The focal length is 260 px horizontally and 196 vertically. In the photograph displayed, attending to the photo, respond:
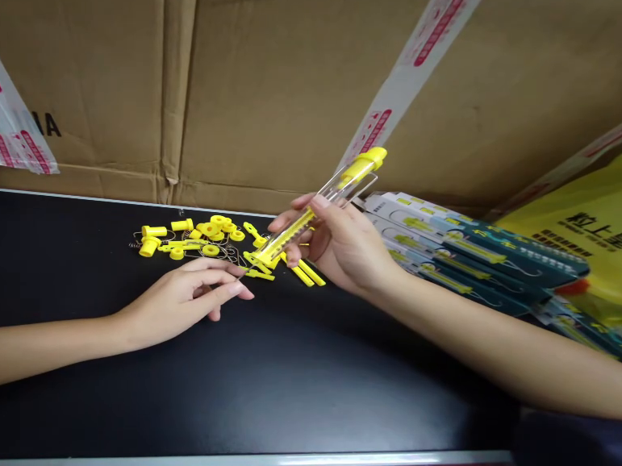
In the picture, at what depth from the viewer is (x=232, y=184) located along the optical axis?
15.85 inches

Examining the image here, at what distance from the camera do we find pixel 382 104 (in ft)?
1.284

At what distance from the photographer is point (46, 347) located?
0.379 feet

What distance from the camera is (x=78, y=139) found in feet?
0.887

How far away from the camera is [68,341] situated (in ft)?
0.411

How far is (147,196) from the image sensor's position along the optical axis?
36.3cm

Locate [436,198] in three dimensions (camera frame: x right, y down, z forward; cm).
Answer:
(18.0, -6.8, 55.0)

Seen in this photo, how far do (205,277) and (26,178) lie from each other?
1.162 ft

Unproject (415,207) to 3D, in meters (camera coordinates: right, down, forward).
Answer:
(0.123, -0.040, 0.441)

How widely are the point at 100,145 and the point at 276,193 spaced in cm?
26.8

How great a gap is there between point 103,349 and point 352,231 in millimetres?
230

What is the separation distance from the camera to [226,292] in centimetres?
22.1

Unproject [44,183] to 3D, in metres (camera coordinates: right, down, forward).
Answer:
(-0.377, -0.108, 0.289)

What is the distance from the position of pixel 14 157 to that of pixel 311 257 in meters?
0.415

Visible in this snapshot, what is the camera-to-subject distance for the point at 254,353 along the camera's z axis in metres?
0.258

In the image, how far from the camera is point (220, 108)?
0.323 m
